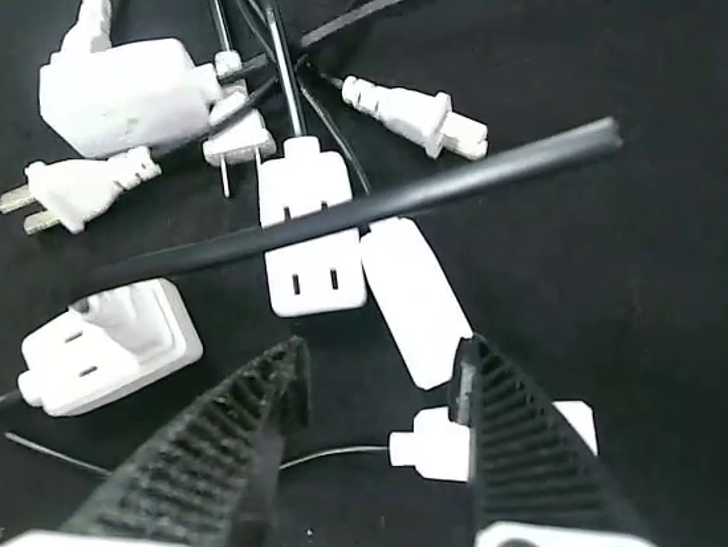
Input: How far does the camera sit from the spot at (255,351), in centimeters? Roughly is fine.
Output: Depth: 20 centimeters.
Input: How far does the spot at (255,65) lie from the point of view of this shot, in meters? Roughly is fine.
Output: 0.21 meters from the camera.
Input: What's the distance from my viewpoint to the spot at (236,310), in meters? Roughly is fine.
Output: The spot at (236,310) sits about 0.20 meters away.
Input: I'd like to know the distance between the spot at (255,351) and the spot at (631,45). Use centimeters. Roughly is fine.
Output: approx 17 centimeters
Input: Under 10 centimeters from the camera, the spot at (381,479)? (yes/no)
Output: No
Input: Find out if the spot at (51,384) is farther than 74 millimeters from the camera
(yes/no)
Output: Yes
